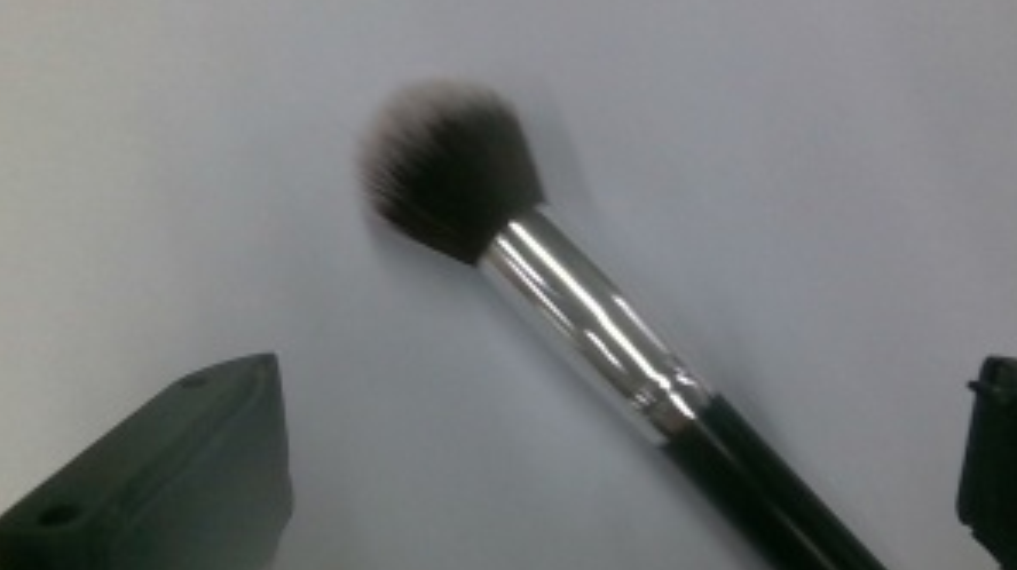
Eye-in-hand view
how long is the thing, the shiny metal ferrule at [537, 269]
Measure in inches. 2.0
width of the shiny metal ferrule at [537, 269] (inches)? 0.6
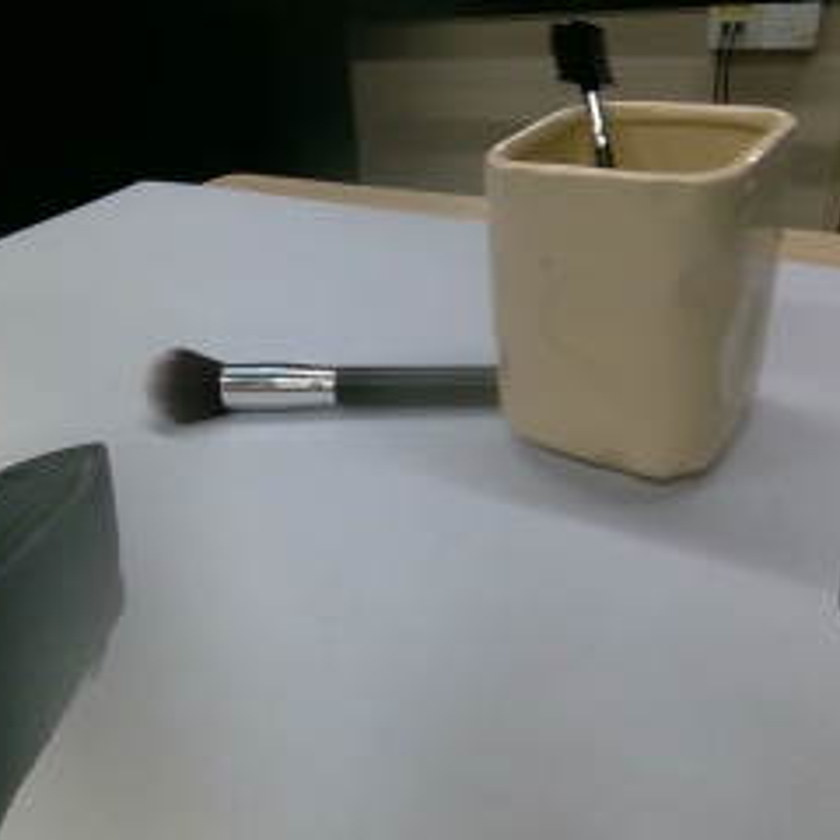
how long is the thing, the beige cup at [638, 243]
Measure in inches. 5.2
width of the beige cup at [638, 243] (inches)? 3.7
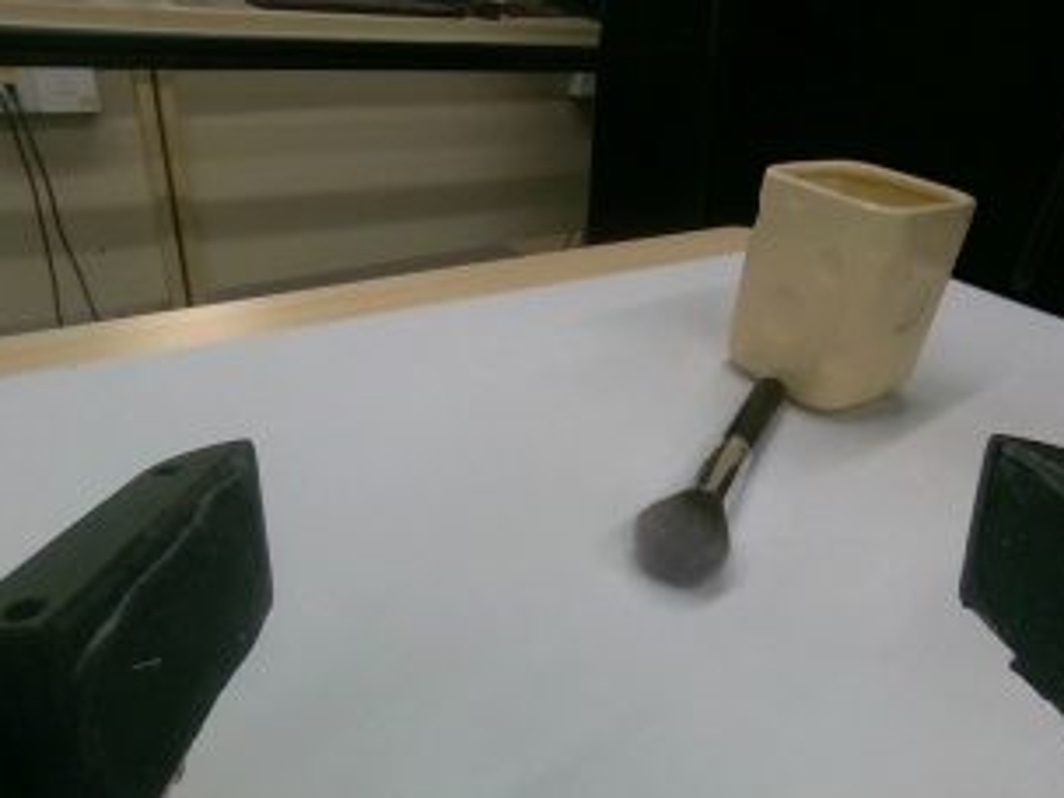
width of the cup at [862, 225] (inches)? 3.7
